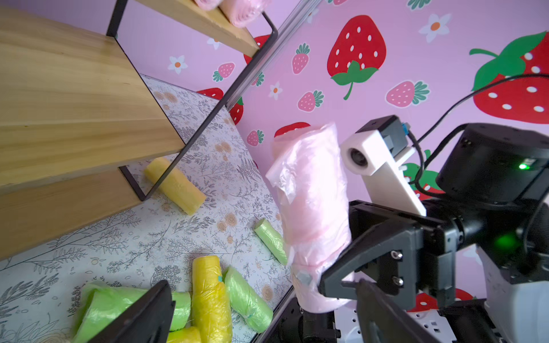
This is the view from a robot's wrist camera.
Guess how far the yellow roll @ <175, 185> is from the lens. 16.0 in
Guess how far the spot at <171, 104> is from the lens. 23.0 in
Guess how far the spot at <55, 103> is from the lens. 7.9 in
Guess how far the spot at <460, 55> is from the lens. 18.4 in
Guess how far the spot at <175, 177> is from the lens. 16.2 in
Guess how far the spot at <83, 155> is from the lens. 7.7 in
